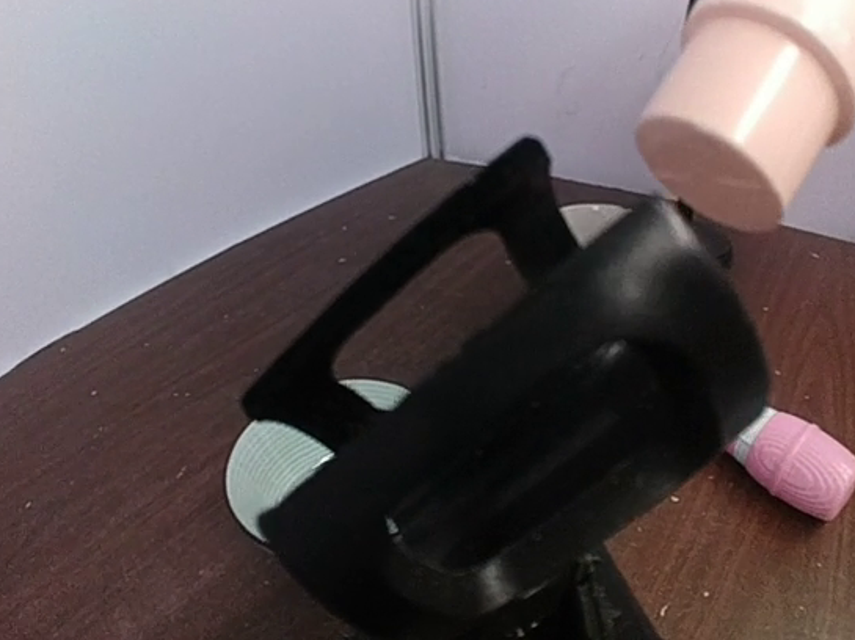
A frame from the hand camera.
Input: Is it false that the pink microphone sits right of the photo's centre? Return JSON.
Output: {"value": "no"}
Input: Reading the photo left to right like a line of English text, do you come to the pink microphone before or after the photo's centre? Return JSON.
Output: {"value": "after"}
